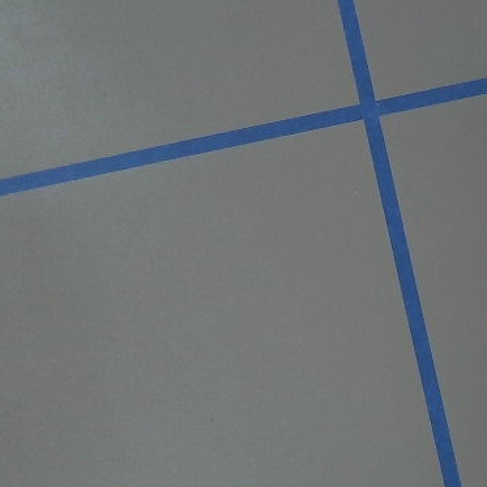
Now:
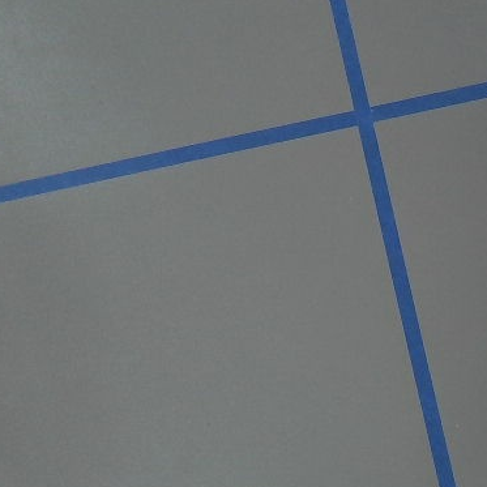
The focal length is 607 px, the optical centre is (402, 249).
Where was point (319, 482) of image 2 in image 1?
[323, 478]
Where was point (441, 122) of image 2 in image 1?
[448, 116]
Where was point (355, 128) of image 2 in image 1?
[361, 122]
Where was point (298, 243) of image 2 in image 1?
[303, 237]
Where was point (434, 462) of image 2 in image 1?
[438, 459]
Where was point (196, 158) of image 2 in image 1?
[200, 151]
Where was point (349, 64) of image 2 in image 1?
[355, 57]
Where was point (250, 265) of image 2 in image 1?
[254, 260]
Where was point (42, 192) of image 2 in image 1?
[45, 185]
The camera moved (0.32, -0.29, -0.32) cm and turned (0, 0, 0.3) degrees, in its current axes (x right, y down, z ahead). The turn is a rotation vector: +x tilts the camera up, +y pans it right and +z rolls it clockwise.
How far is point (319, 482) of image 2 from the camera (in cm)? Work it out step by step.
In image 1: (323, 478)
Lens distortion: small
Corrected for the turn = (323, 478) rotated by (0, 0, -0.3) degrees = (324, 478)
Parallax in x = 324 - 319 = 5 px, too small to triangulate
Depth by eye ≈ 37.3 cm
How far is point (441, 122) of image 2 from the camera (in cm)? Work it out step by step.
In image 1: (448, 116)
Lens distortion: small
Corrected for the turn = (448, 116) rotated by (0, 0, -0.3) degrees = (447, 116)
Parallax in x = 447 - 441 = 6 px, too small to triangulate
Depth by eye ≈ 38.6 cm
